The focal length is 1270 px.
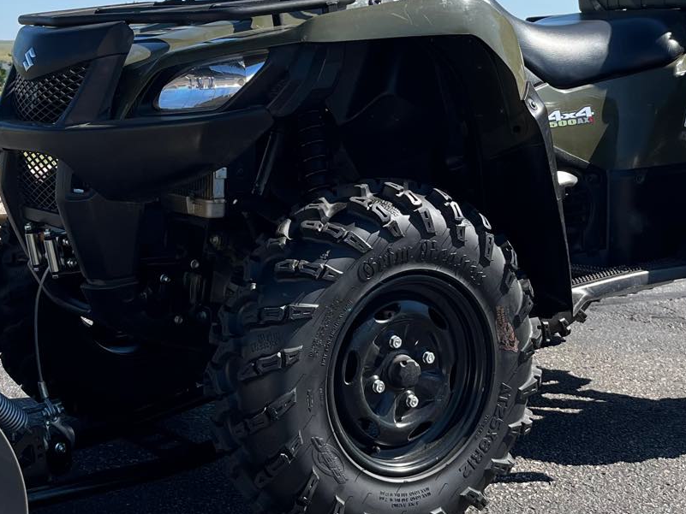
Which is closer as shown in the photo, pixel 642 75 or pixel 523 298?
pixel 523 298

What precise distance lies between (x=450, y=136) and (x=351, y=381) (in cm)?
95

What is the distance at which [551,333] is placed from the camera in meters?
4.57

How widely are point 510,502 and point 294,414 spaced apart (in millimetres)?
1095

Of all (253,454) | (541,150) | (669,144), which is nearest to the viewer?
(253,454)

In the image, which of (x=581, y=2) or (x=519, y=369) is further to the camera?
(x=581, y=2)

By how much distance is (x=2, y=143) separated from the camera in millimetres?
3711

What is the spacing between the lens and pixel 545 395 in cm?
532

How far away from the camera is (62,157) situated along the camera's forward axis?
3.42 metres

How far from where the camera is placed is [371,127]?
13.2ft

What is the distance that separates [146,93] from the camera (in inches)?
133

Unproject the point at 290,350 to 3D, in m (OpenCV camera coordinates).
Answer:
(-0.13, 0.23, 3.29)

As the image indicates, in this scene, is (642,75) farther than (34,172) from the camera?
Yes

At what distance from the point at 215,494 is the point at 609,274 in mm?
1523

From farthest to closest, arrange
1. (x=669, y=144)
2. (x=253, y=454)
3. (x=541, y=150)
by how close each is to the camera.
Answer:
(x=669, y=144) > (x=541, y=150) > (x=253, y=454)

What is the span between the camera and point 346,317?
3.40 meters

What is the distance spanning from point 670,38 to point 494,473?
194cm

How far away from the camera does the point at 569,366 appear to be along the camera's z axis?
19.1 feet

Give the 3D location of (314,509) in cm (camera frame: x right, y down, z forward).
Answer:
(-7, 66, 342)

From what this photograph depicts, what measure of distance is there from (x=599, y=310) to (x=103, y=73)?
14.2 ft

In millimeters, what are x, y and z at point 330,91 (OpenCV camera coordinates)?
(-36, -471, 3583)

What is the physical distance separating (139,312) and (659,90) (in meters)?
2.11

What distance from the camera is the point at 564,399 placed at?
17.3 feet
